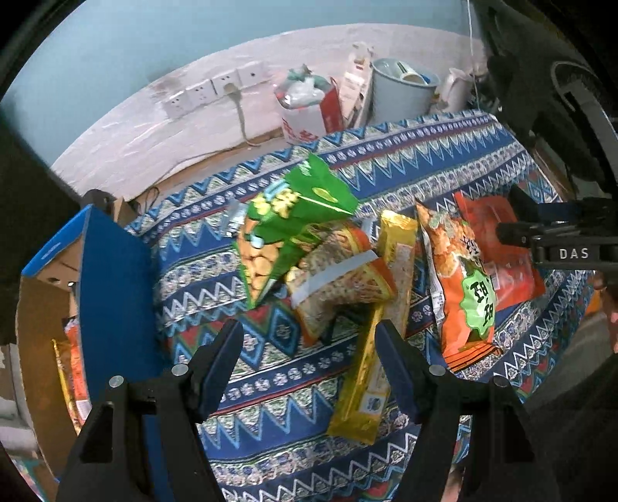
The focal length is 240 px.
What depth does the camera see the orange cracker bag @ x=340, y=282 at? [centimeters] 17.9 centimeters
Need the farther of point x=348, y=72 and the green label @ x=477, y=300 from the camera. point x=348, y=72
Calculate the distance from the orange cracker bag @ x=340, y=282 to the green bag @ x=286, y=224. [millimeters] 60 millimeters
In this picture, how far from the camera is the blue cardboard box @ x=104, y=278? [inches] 6.1 inches
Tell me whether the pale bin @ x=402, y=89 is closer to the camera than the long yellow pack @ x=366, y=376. no
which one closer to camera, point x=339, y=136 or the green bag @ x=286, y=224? the green bag @ x=286, y=224
